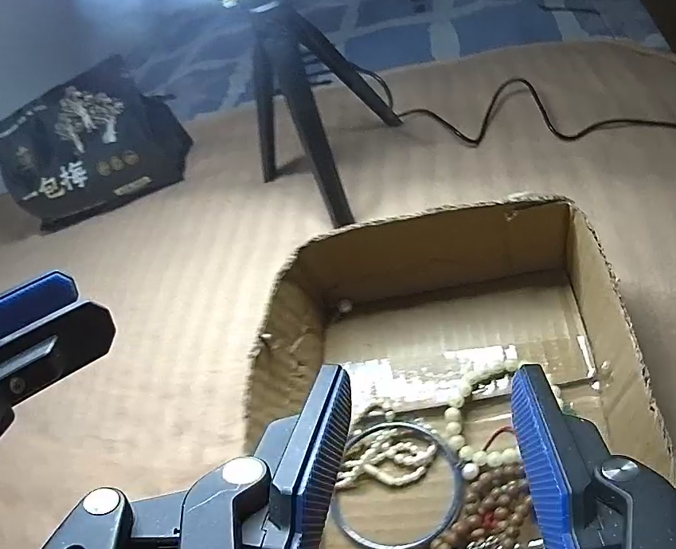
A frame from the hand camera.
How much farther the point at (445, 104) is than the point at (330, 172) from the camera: 6.7 cm.
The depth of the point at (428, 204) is 35.6 cm.
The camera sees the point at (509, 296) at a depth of 27.5 cm.
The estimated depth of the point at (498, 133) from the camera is 37.5 cm.
